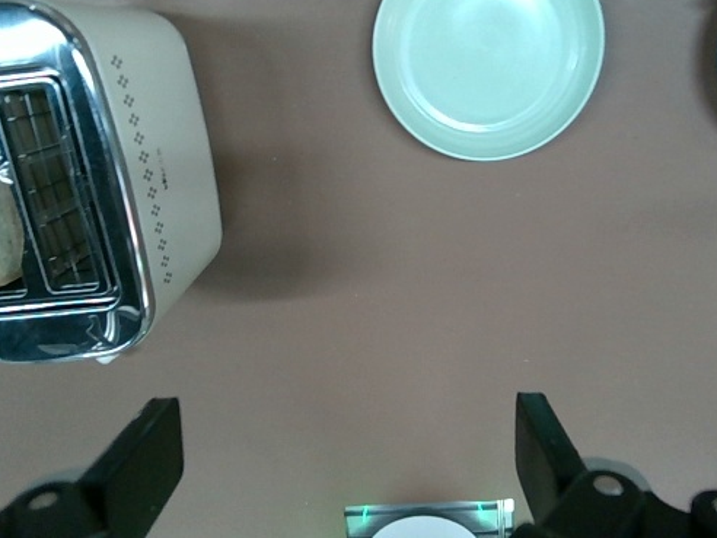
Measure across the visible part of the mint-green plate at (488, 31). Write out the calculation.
Physical size ≈ 19.9 cm
Opposite edges: (373, 42), (604, 42)
Apparent size = 604 − 373 = 231 px
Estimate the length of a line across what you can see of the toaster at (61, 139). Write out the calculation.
Physical size ≈ 24.7 cm
Opposite edges: (39, 0), (98, 359)
Apparent size = √((98 − 39)² + (359 − 0)²) = 364 px
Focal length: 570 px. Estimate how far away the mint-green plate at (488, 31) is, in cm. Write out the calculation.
Distance = focal length × physical size ÷ apparent size = 570 × 19.9 ÷ 231 = 49.1 cm
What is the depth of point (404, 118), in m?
0.509
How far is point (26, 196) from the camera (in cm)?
37.8
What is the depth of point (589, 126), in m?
0.526
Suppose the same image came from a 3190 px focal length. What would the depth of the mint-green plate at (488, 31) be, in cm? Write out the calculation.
Distance = focal length × physical size ÷ apparent size = 3190 × 19.9 ÷ 231 = 274.8 cm
